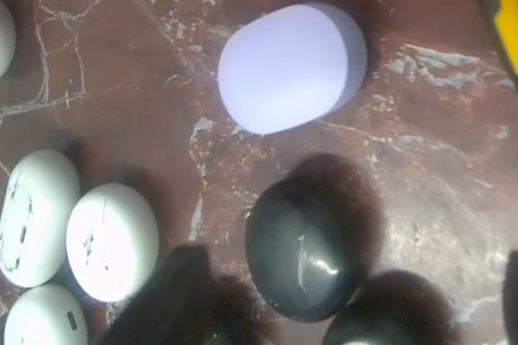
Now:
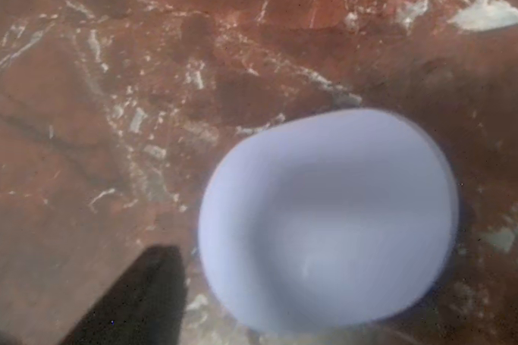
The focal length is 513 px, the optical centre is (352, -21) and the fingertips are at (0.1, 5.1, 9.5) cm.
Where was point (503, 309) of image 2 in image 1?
[401, 105]
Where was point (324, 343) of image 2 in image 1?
[306, 138]
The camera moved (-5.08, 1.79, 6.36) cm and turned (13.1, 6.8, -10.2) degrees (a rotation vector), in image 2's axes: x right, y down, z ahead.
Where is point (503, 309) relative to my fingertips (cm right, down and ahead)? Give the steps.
Match in image 1: (401, 105)
Lens distortion: small
Without the rotation = (401, 105) rotated by (-13.1, -6.8, 10.2) degrees = (305, 240)
Disparity in x = 305 - 503 = -198 px
Pixels from centre = 305 - 352 = -47 px
Depth = (focal length * move right - pixels from centre * move ahead) / disparity = (513 * (-5.08) - (-47) * 6.36) / (-198) = (-2606.04 - (-298.92)) / (-198) = -2307.12 / (-198) = 11.7 cm
Right of the camera ~ 3.5 cm
Down from the camera ~ 7.1 cm
Offset = (right, down, depth) - fingertips = (3.5, 7.1, 11.7) - (0.1, 5.1, 9.5) = (3.4, 2.0, 2.2) cm
Between the fingers? no
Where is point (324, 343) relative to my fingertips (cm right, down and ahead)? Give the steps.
Match in image 1: (306, 138)
Lens distortion: small
Without the rotation = (306, 138) rotated by (-13.1, -6.8, 10.2) degrees = (193, 266)
Disparity in x = 193 - 324 = -131 px
Pixels from centre = 193 - 352 = -159 px
Depth = (focal length * move right - pixels from centre * move ahead) / disparity = (513 * (-5.08) - (-159) * 6.36) / (-131) = (-2606.04 - (-1011.24)) / (-131) = -1594.8 / (-131) = 12.2 cm
Right of the camera ~ -0.7 cm
Down from the camera ~ 8.1 cm
Offset = (right, down, depth) - fingertips = (-0.7, 8.1, 12.2) - (0.1, 5.1, 9.5) = (-0.8, 3.0, 2.7) cm
Between the fingers? no
